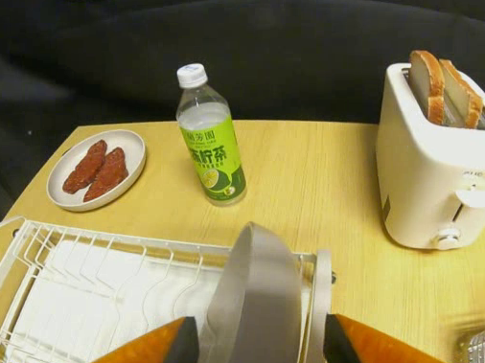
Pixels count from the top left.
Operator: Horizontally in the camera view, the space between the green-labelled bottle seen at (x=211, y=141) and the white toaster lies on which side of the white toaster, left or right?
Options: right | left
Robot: left
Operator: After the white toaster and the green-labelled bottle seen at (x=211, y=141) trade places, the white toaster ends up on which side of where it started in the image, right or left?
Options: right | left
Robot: left
